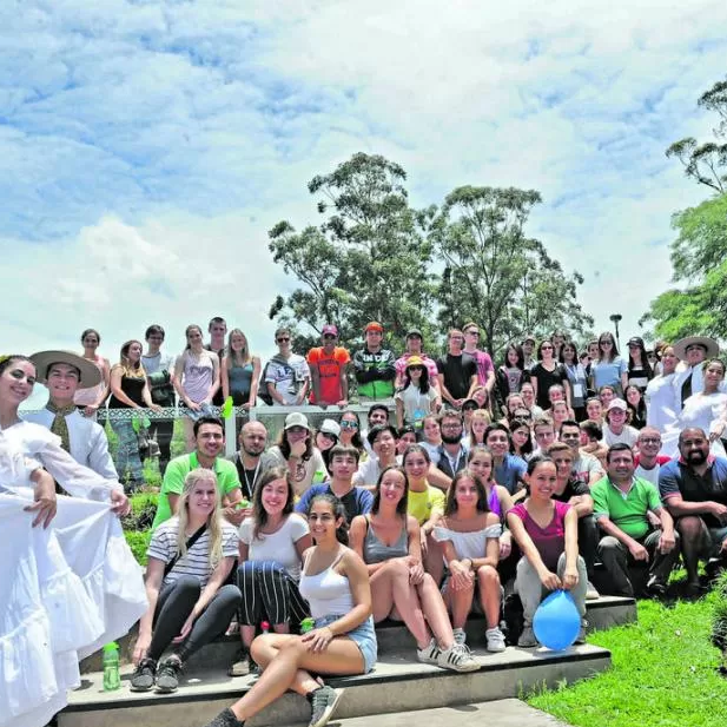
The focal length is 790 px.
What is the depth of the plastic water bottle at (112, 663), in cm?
489.5
